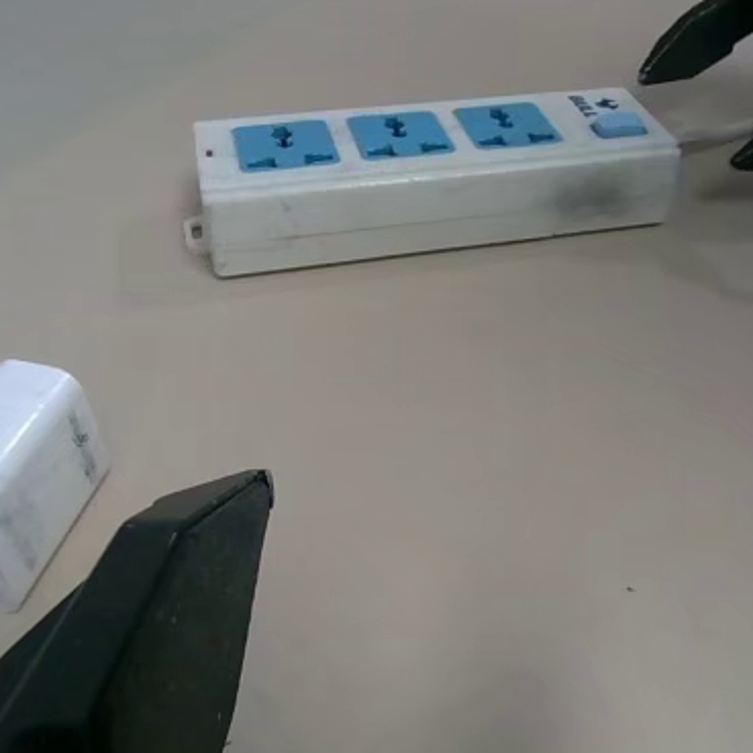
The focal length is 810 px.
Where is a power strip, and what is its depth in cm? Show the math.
Pixel: (319, 188)
Edges: (203, 200), (677, 160)
Apparent span = √((677 − 203)² + (200 − 160)²) = 476 px
Real span ≈ 17.0 cm
Depth = focal length × real span ÷ apparent span = 810 × 17.0 ÷ 476 = 28.9 cm
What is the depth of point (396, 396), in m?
0.245
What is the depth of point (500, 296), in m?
0.283
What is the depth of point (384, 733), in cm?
17.2
